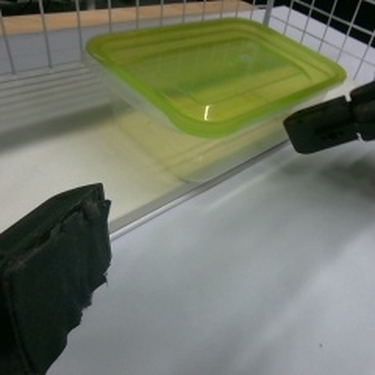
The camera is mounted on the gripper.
depth at the surface at <83, 75>: 10.8 in
distance from camera to the surface at <238, 200>: 8.5 in
the surface at <367, 196> distance from lens: 9.1 in
spatial distance the surface at <30, 102> to the surface at <367, 196>: 9.5 in
the surface at <199, 121> / the surface at <238, 200> distance: 2.9 in
3D distance between the surface at <83, 75> and the surface at <278, 66>: 5.8 in
the surface at <30, 102> depth (from camera): 9.5 in
